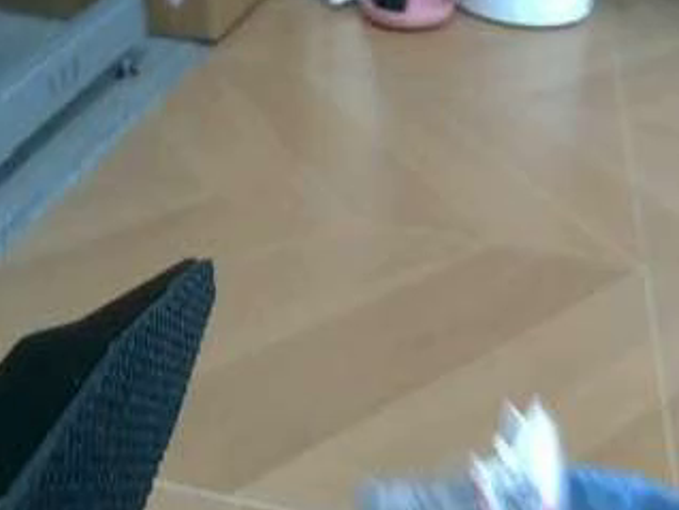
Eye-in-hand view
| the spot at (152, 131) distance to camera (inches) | 45.1 |
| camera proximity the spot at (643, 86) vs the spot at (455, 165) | spot at (455, 165) |
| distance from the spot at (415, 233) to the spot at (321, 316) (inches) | 7.3 |
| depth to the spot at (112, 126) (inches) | 45.2 |
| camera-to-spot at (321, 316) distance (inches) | 31.7 |
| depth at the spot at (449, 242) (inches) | 35.6 |
